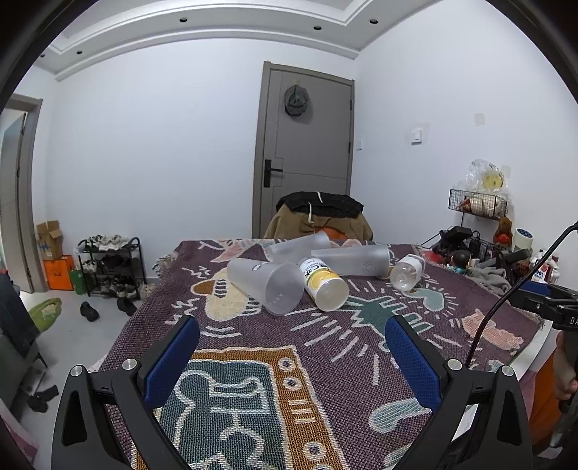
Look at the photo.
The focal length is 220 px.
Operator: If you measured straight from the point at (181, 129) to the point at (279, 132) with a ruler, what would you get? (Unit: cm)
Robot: 81.7 cm
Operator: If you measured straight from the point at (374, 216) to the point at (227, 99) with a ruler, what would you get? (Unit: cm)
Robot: 151.8 cm
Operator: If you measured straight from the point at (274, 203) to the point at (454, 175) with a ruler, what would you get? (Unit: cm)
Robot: 138.2 cm
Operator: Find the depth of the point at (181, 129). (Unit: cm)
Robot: 143.5 cm
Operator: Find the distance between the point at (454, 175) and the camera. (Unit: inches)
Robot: 33.9 in
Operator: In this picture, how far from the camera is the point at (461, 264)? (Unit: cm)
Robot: 51.6 cm
